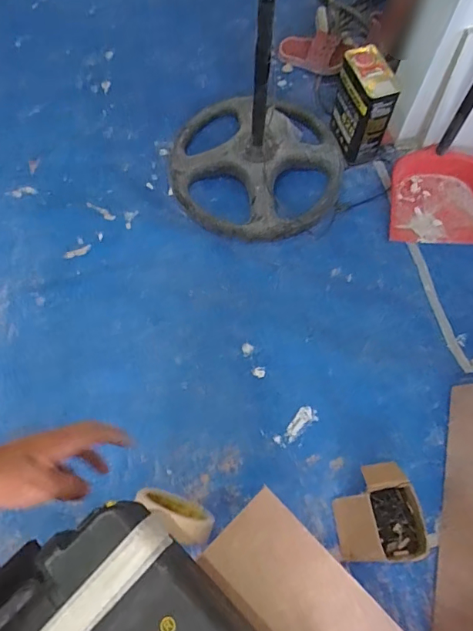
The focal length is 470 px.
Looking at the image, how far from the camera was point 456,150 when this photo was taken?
121.6 cm

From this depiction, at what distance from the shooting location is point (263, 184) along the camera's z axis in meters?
1.211

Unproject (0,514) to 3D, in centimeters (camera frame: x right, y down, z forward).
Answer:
(-50.3, 42.3, 100.3)

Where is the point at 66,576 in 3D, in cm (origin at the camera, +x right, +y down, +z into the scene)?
(-14.0, 21.5, 38.8)

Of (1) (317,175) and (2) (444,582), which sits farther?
(1) (317,175)

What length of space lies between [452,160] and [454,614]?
1027 millimetres

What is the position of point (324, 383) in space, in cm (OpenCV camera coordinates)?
(20.2, 15.6, 107.9)

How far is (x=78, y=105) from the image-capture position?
1430mm

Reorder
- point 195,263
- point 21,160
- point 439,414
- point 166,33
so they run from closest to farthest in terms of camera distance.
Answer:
point 439,414, point 195,263, point 21,160, point 166,33

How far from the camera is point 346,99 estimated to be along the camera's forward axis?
3.892 feet

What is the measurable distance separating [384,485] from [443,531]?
0.546 ft

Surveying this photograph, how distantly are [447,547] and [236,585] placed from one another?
66.9 centimetres

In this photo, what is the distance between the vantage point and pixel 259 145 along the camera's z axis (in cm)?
119.5

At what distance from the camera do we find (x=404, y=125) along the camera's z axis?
1216mm

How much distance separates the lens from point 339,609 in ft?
1.523

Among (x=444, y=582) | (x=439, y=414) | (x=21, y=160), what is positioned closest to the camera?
(x=444, y=582)

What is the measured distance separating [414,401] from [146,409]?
601 millimetres

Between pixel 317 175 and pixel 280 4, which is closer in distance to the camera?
pixel 317 175

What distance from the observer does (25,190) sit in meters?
1.268

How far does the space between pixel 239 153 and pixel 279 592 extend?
3.376ft

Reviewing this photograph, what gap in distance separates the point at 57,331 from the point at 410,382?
0.830m

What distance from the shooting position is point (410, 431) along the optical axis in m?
1.033

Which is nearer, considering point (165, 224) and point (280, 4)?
point (165, 224)
